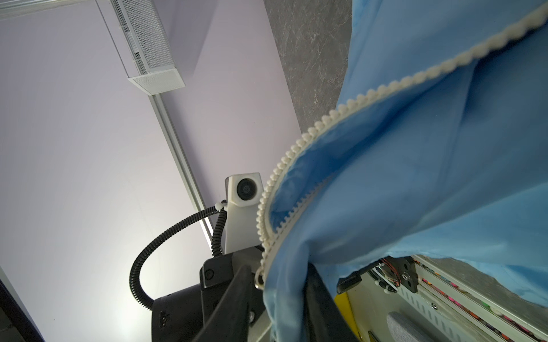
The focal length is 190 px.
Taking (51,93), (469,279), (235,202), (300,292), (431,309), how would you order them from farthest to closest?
(51,93) → (431,309) → (469,279) → (235,202) → (300,292)

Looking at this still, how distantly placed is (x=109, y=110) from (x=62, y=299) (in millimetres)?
539

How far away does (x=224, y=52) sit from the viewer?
594mm

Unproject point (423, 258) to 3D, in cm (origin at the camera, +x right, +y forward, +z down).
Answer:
(23.6, 31.2, 14.2)

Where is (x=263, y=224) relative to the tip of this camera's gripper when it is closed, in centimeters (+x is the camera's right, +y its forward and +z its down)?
(-0.5, -0.5, -2.4)

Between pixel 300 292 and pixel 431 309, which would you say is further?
pixel 431 309

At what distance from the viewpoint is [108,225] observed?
0.572m

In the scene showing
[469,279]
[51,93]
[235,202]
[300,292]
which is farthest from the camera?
[51,93]

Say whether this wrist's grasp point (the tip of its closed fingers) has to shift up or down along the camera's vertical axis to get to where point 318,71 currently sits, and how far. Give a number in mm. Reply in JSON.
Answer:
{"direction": "up", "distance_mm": 236}

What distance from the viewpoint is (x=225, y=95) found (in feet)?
1.991

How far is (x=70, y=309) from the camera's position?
1.877 feet

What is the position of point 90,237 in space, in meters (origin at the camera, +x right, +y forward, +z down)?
(-0.550, 0.565, 0.200)

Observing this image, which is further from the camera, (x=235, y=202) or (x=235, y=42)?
(x=235, y=42)

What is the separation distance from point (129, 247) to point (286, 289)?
0.715 m

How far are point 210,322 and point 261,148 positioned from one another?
23.41 inches

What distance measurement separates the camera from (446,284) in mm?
286

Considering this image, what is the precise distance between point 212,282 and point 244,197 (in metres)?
0.071

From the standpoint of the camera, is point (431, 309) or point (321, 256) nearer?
point (321, 256)

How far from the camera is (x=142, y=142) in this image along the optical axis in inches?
22.36

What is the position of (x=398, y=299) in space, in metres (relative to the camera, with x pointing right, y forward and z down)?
(0.259, 0.412, 0.272)

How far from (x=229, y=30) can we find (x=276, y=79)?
199 millimetres

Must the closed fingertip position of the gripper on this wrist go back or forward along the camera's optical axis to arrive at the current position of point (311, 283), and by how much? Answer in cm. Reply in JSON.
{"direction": "back", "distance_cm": 1.9}

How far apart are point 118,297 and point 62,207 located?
301 mm

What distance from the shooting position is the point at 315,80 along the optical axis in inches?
16.96

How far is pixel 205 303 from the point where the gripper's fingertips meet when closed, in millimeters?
103

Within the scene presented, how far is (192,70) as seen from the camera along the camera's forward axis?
22.88 inches

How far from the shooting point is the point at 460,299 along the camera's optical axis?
271mm
